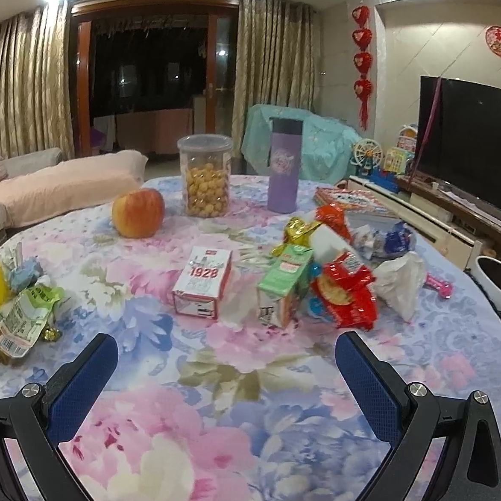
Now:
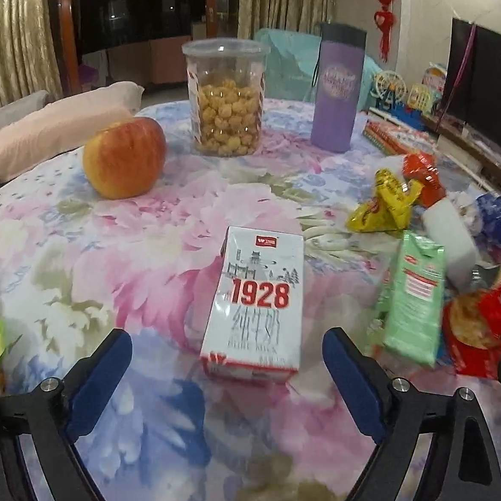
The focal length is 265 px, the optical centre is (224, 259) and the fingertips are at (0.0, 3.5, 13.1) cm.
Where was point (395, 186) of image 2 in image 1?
[299, 225]
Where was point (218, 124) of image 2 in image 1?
[199, 195]
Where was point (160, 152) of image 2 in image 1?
[161, 212]
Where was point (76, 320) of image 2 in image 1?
[107, 291]
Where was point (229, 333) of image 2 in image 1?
[186, 285]
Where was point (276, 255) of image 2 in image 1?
[215, 258]
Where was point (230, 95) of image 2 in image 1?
[208, 175]
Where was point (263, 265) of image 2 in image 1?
[207, 262]
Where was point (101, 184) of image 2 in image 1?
[124, 227]
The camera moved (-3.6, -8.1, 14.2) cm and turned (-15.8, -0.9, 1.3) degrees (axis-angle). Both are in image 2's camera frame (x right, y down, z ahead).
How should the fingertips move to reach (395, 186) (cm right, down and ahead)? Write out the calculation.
Match in image 1: (299, 225)
Lens distortion: too large to triangulate
Depth by eye ≈ 18.0 cm
Right of the camera ≈ 14.2 cm
Down from the camera ≈ -6.0 cm
From the fingertips = (right, down, depth) − fingertips = (14.2, -6.0, 18.0) − (0.0, 3.5, 13.1) = (14.2, -9.5, 4.9) cm
Is that point where the fingertips would close? no
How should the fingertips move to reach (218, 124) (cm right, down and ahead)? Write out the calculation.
Match in image 1: (199, 195)
Lens distortion: large, but it has little effect on this depth
With the camera's turn undone = (199, 195) rotated by (15.8, 0.9, -1.3) degrees = (198, 111)
Shift in x = 198 − 218 = -20 px
Pixels from centre = 198 − 224 = -26 px
Depth = (focal length × move right − pixels from centre × move ahead) ÷ shift = (265 × (-3.6) − (-26) × 14.2) ÷ (-20) = (-954 − (-369.2)) ÷ (-20) = -584.8 ÷ (-20) = 29.2 cm
Right of the camera ≈ -0.7 cm
Down from the camera ≈ -16.4 cm
From the fingertips = (right, down, depth) − fingertips = (-0.7, -16.4, 29.2) − (0.0, 3.5, 13.1) = (-0.7, -19.9, 16.1) cm
Is that point where the fingertips would close? no
